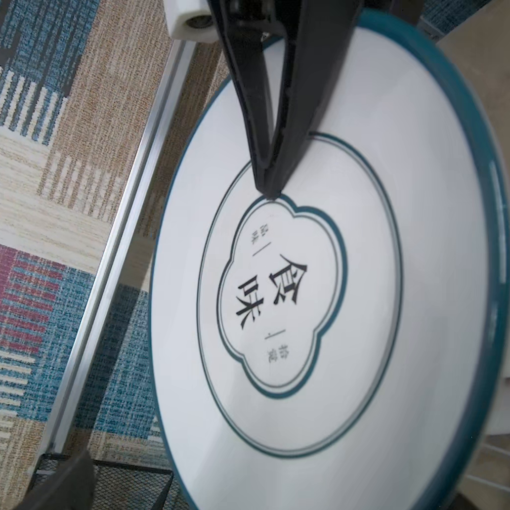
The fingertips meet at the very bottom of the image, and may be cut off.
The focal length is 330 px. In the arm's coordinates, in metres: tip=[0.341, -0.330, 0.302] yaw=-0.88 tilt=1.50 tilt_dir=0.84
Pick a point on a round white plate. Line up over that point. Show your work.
Round white plate: at (305, 436)
Where the gripper would land: (322, 496)
Error right in the image ≈ -0.001 m
Error up in the image ≈ 0.018 m
Image right, in the arm's axes = (cos(yaw), sin(yaw)) = (cos(-0.88), sin(-0.88)) = (0.637, -0.771)
Image up, in the arm's axes = (-sin(yaw), cos(yaw)) = (0.771, 0.637)
Move = error right × image right + error up × image up = -0.001 × (0.637, -0.771) + 0.018 × (0.771, 0.637) = (0.013, 0.012) m
Target = tip + move = (0.341, -0.330) + (0.013, 0.012) = (0.354, -0.318) m
Distance to move = √(0.013² + 0.012²) = 0.018 m
Already lined up (within 0.02 m)? 0.018 < 0.02, so yes
